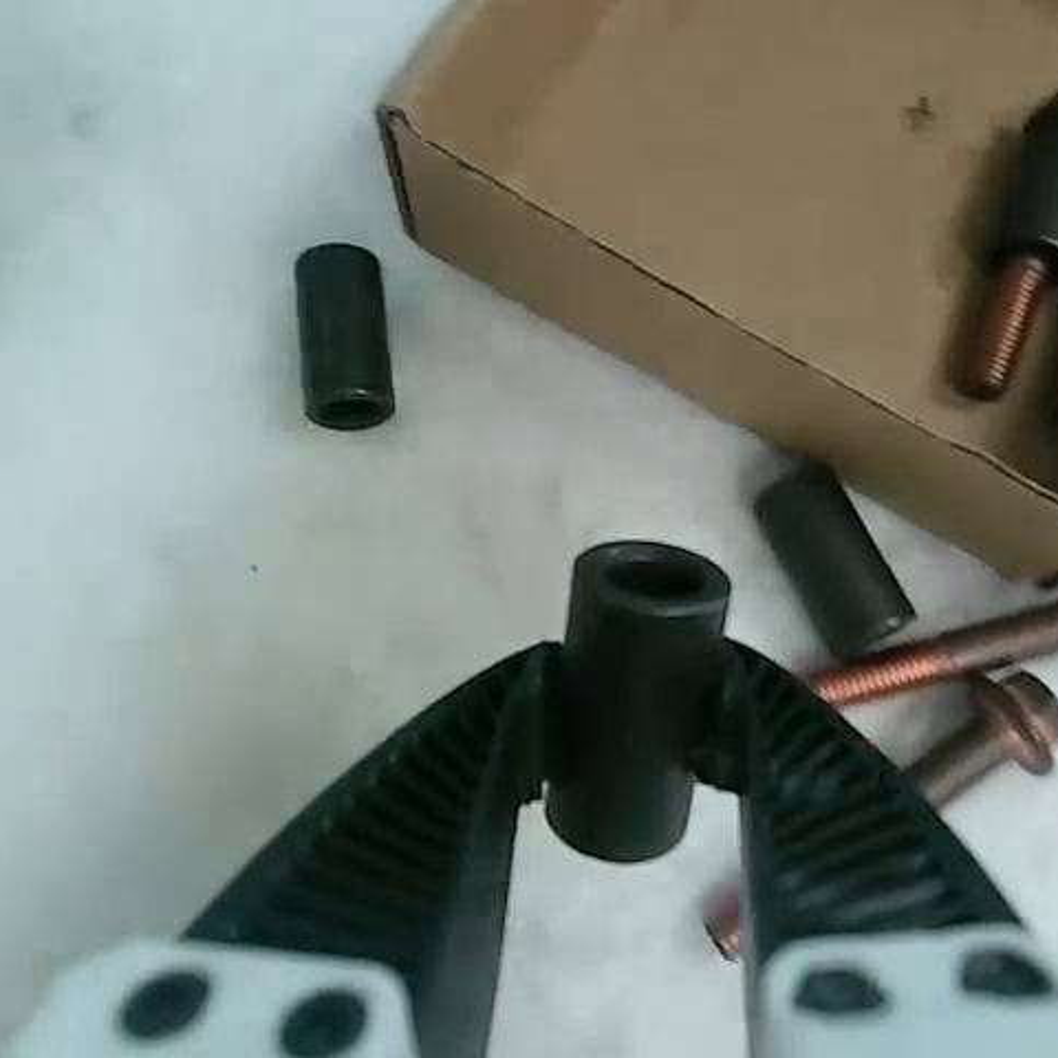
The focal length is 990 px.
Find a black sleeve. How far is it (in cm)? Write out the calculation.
Pixel: (638, 664)
Edges: (614, 859), (659, 543)
Span in the image = √((659 − 614)² + (859 − 543)²) = 319 px
Real span ≈ 4.0 cm
Distance from the camera = focal length × real span / span in the image = 990 × 4.0 / 319 = 12.4 cm
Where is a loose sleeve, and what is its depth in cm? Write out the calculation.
Pixel: (342, 331)
Edges: (334, 243), (351, 431)
Span in the image = √((351 − 334)² + (431 − 243)²) = 189 px
Real span ≈ 4.0 cm
Distance from the camera = focal length × real span / span in the image = 990 × 4.0 / 189 = 21.0 cm
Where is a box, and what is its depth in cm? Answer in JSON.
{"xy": [655, 289], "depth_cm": 18.0}
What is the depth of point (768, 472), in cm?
21.7
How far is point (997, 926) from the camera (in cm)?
8.3
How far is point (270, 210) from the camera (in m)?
0.231
